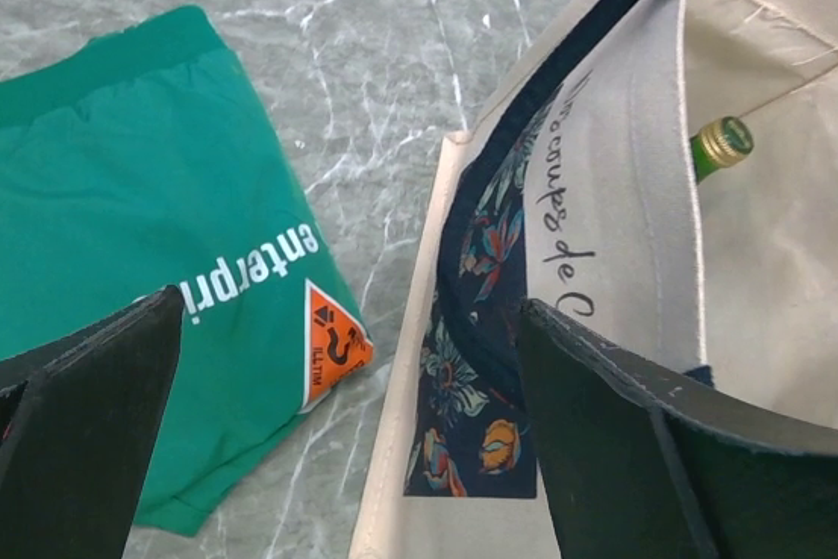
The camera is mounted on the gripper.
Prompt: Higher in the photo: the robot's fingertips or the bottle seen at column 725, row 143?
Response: The bottle seen at column 725, row 143

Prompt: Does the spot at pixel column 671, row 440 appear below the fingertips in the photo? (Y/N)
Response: Y

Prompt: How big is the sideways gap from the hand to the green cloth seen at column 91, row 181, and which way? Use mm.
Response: Left 150 mm

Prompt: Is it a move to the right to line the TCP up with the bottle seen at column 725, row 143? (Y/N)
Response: Y

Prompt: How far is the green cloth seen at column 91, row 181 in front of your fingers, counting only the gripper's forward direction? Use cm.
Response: Approximately 14.8 cm

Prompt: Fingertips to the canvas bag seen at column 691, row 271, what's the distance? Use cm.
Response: Approximately 11.2 cm

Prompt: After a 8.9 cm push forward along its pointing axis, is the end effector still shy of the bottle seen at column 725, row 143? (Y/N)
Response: Y

